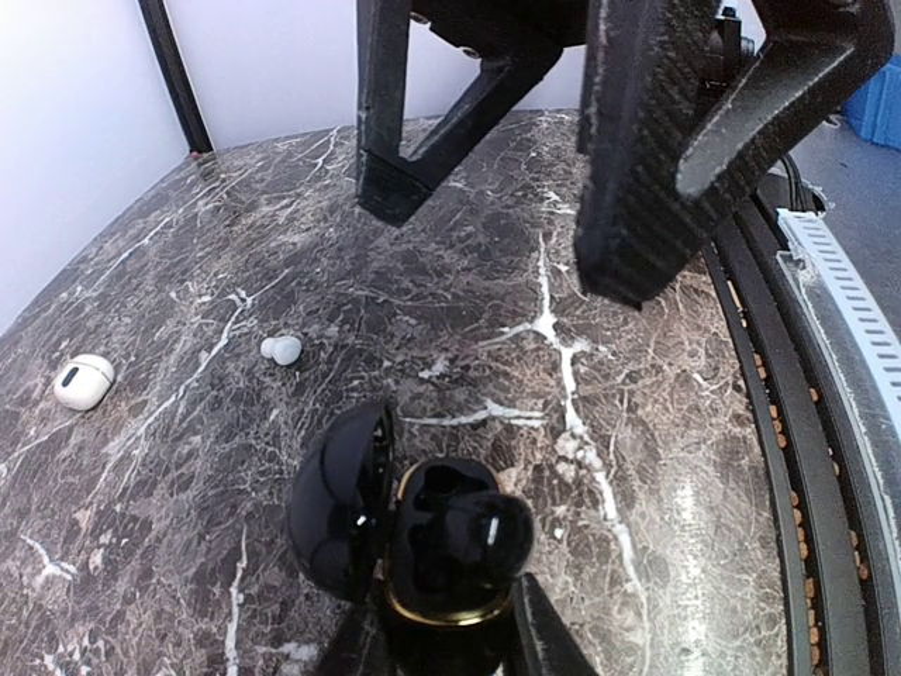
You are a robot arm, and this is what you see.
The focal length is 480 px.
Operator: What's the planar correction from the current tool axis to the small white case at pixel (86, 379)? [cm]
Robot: Move the gripper 25.5 cm left and 5.3 cm down.
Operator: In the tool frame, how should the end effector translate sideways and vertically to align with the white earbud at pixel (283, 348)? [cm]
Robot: To center the white earbud at pixel (283, 348) on the tool axis, the gripper moves 9.8 cm left and 3.3 cm down.
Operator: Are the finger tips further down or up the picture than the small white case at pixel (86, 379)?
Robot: The finger tips are further down in the picture.
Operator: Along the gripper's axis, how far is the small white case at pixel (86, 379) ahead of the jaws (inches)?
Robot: 7.1 in or so.
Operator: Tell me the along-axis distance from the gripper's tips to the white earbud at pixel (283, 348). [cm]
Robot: Around 19.4 cm to go.
